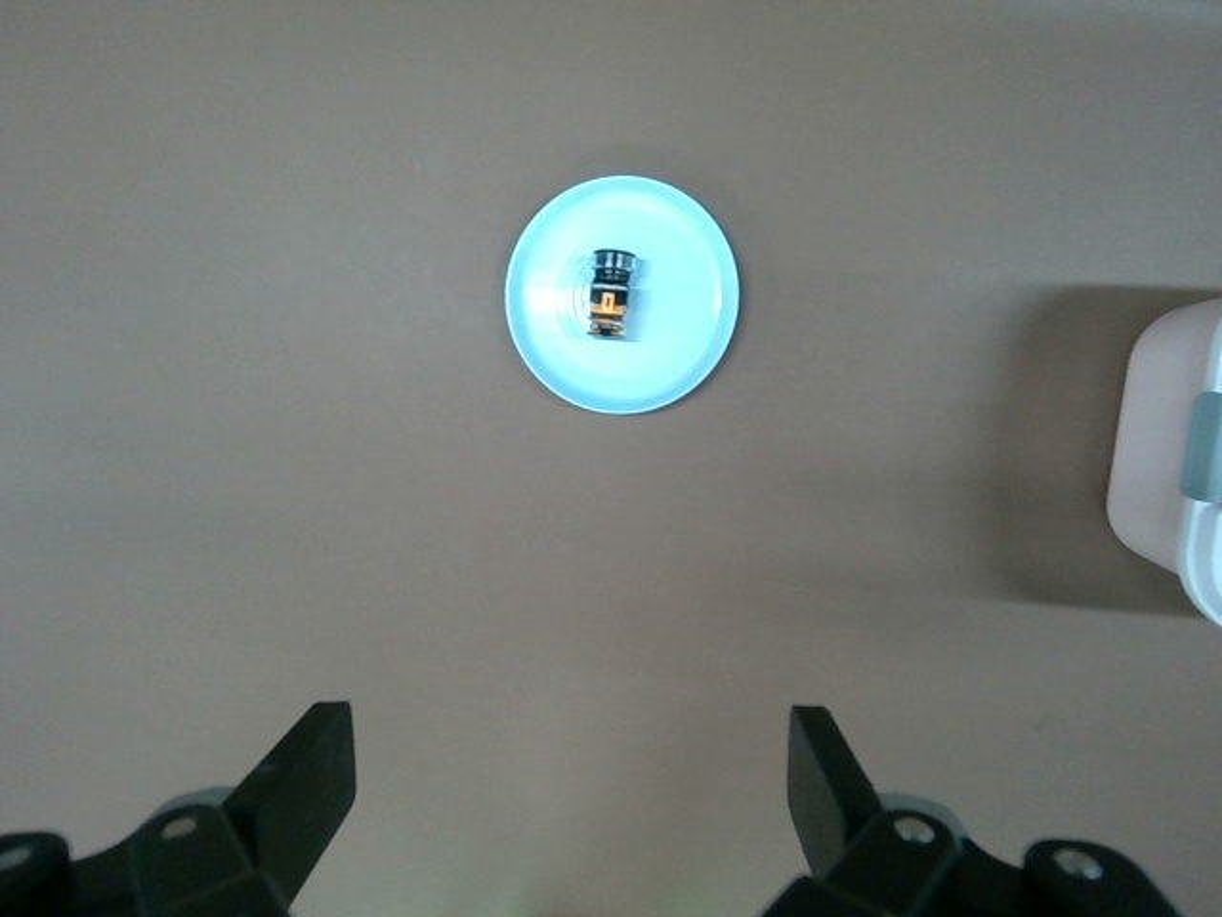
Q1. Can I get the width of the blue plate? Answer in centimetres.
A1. Close to 18.4 centimeters.

